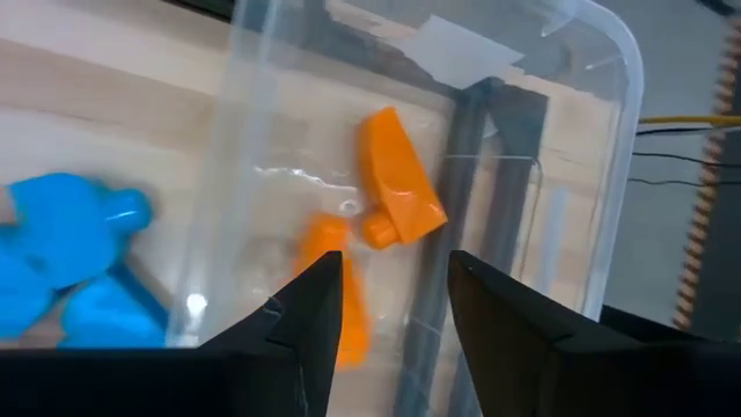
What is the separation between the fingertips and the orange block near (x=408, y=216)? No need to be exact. 17 cm in a straight line.
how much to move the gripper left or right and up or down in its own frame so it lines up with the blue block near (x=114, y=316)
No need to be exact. Move 16 cm left and 8 cm down.
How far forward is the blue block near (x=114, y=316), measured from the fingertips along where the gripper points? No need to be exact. That'd be 9 cm.
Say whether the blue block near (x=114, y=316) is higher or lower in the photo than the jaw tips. In the photo, the blue block near (x=114, y=316) appears lower than the jaw tips.
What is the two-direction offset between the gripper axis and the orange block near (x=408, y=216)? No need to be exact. It's 2 cm right and 5 cm down.
